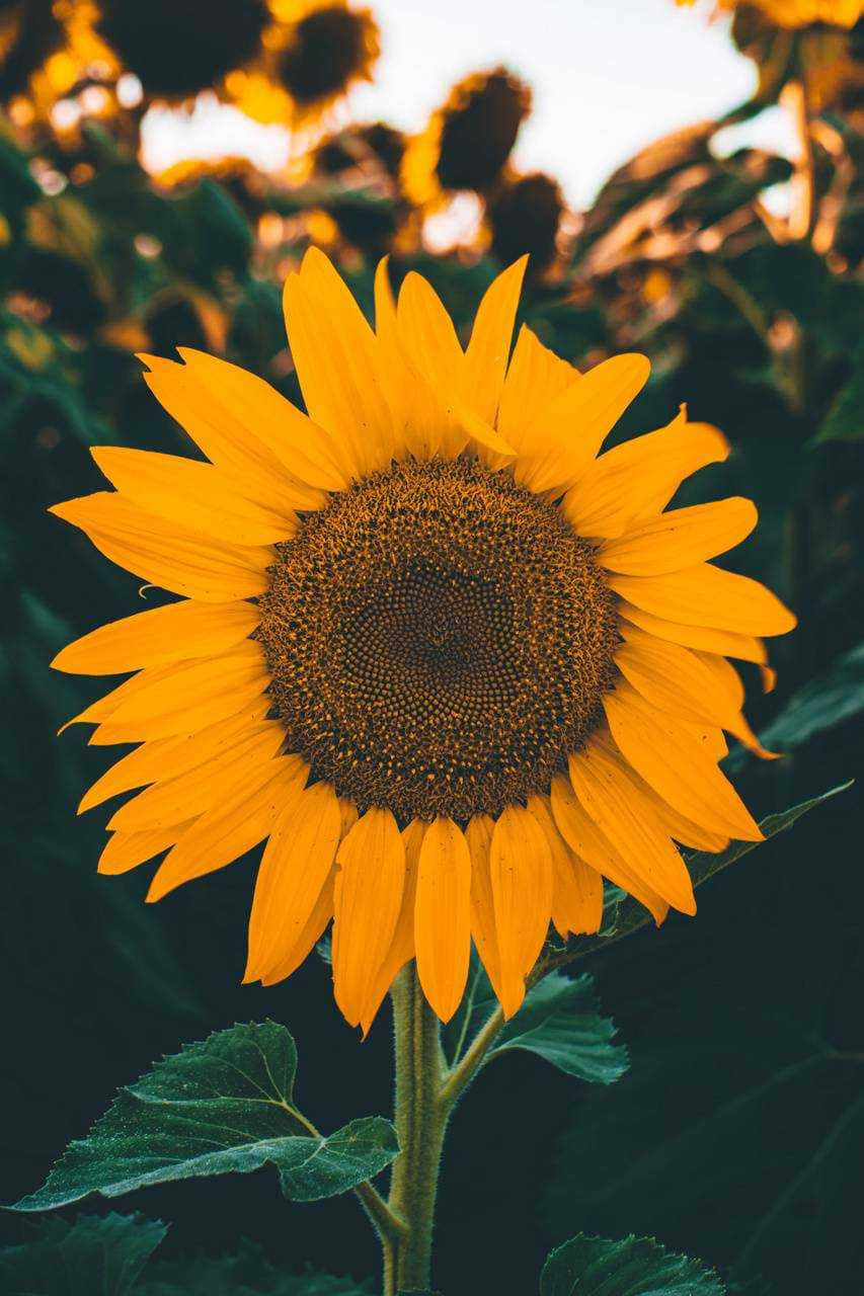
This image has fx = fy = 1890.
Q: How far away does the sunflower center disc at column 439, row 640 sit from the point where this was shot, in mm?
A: 569
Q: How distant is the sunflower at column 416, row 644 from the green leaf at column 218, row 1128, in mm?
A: 154
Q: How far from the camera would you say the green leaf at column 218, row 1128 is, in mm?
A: 530
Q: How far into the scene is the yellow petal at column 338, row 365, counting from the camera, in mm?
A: 542
